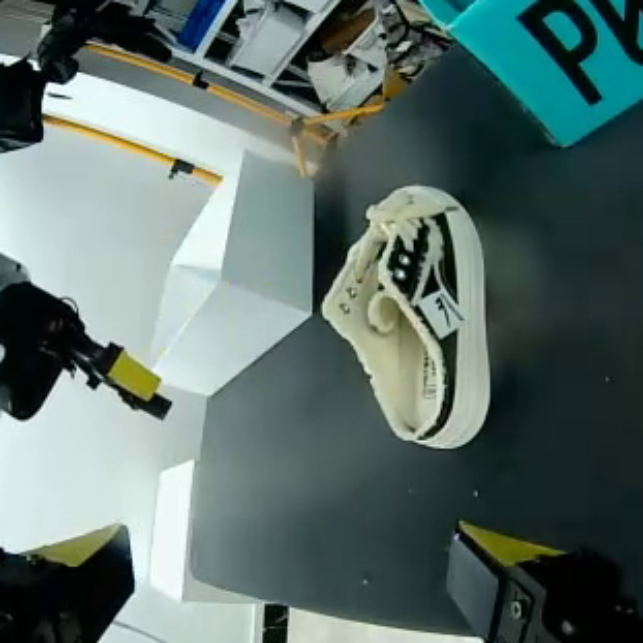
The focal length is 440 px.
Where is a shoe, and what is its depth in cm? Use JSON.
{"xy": [416, 313], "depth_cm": 30.1}
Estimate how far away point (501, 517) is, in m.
0.277
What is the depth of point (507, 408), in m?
0.299
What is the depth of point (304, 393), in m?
0.564
